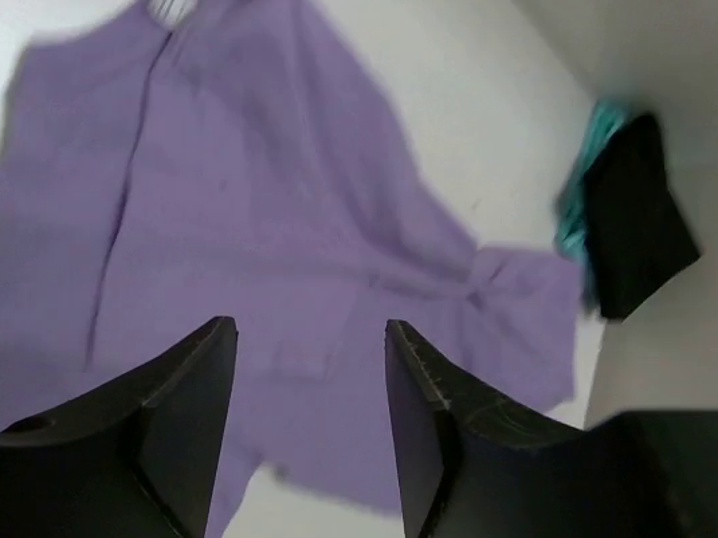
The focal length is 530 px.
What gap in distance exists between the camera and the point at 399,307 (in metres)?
0.47

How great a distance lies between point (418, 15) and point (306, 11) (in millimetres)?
124

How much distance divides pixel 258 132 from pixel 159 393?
0.29 m

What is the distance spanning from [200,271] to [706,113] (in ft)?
2.19

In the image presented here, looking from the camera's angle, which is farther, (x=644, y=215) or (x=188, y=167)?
(x=644, y=215)

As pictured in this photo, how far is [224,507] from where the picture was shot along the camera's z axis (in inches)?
14.28

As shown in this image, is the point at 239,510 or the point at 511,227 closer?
the point at 239,510

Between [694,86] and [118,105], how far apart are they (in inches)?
25.26

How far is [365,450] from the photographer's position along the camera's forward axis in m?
0.46

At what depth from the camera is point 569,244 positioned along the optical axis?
26.37 inches

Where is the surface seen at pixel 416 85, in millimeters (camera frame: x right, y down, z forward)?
(49, -159, 458)

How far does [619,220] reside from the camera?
0.67 m

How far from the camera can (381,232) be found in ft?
1.45

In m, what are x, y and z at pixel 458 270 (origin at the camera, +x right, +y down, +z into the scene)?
(0.096, 0.001, 0.522)

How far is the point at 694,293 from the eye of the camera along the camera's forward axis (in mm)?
791

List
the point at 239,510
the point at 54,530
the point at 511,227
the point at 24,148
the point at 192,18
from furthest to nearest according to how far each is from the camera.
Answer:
1. the point at 511,227
2. the point at 239,510
3. the point at 192,18
4. the point at 24,148
5. the point at 54,530

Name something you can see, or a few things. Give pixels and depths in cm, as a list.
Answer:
- teal shirt [575, 219]: 66.5 cm

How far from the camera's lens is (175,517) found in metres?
0.09
